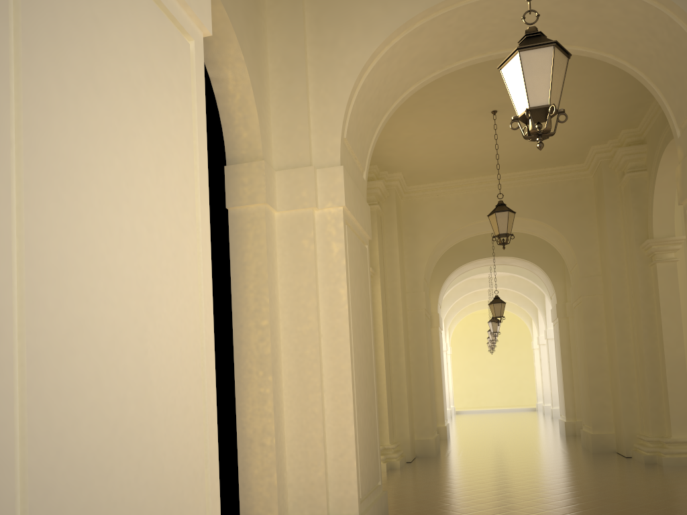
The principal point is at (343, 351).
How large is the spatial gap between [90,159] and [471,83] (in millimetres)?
8922

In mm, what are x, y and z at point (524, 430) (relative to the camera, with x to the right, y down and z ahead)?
(6313, 2759, 20515)

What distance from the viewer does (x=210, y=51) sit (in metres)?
5.54

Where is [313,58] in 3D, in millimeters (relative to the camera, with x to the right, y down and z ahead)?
(-317, -3115, 6239)

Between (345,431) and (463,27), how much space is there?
4595 mm

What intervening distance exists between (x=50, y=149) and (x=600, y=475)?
33.6ft

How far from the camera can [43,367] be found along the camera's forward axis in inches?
70.8

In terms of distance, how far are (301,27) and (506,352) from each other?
3545 centimetres

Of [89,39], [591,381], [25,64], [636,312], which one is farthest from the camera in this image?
[591,381]

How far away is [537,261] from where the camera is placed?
18102mm

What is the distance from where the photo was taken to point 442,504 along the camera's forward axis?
8326 mm

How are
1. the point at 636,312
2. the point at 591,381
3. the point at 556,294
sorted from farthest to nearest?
the point at 556,294 > the point at 591,381 > the point at 636,312

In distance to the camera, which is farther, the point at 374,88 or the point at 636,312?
the point at 636,312

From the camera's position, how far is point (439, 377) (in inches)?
732

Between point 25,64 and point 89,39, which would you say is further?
point 89,39

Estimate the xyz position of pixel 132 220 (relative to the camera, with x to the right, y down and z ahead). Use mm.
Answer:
(-832, -517, 2317)

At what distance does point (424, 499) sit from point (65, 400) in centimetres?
746

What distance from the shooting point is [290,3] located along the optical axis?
6228 mm

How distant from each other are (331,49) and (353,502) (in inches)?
185

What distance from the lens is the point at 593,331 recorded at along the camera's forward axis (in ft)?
43.9

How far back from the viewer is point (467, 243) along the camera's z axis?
1863 centimetres

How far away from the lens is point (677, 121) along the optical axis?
646 centimetres

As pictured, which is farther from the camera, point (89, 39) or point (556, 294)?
point (556, 294)
